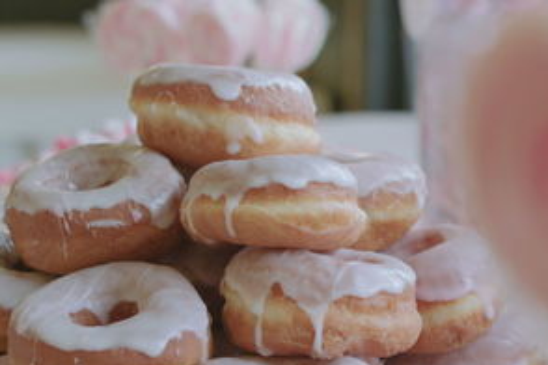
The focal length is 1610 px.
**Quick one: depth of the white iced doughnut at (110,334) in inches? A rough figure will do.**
27 inches.

